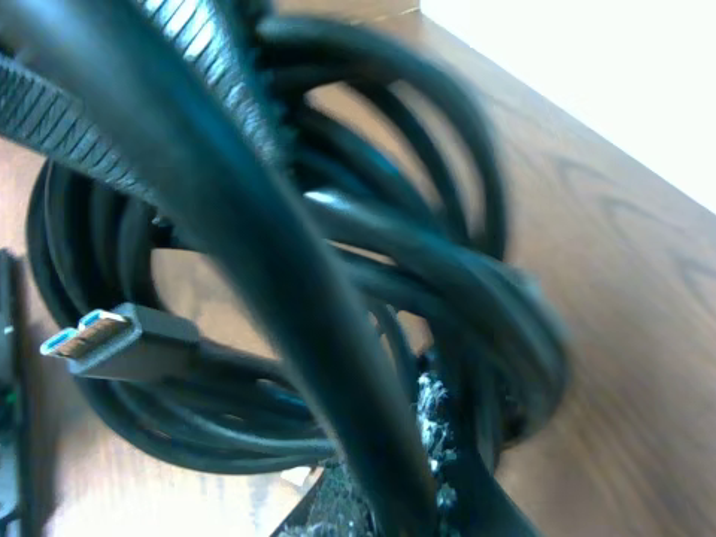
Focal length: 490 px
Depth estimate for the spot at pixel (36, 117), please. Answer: Close to 6.1 centimeters.
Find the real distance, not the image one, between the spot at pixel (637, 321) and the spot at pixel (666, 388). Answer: roughly 7.2 centimeters
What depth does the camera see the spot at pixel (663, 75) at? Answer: Looks like 54.9 centimeters.
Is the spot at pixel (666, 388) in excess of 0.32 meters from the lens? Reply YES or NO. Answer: YES
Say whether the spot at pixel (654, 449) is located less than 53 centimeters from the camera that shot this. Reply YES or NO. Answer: YES
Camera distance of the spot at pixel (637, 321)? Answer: Maybe 46.1 centimeters.
